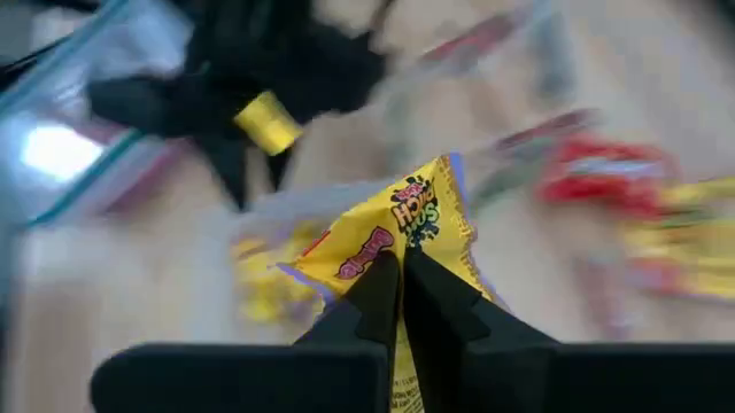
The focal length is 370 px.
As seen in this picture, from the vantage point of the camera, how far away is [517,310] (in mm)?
279

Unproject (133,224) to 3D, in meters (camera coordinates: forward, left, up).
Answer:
(0.390, 0.245, -0.017)

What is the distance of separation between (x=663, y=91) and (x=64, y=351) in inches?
23.29

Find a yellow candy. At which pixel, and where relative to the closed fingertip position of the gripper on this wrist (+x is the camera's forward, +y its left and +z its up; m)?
(392, 236), offset (-0.006, 0.003, 0.011)

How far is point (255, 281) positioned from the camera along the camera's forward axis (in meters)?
0.34

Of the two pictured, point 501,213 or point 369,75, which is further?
point 501,213

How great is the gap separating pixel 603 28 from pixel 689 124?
116mm

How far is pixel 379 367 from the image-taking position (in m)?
0.03

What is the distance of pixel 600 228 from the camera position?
0.932ft

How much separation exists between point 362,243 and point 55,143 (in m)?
0.39

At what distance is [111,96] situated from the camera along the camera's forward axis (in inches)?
6.86

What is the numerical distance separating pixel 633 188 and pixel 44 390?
1.759ft

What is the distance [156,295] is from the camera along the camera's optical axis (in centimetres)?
35.6

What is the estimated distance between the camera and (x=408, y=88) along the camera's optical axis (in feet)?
1.21

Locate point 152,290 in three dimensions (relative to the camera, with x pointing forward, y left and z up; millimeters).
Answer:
(359, 208, -80)

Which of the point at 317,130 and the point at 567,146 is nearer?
the point at 567,146

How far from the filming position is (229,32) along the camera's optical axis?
0.20 meters

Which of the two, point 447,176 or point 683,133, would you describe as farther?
point 683,133
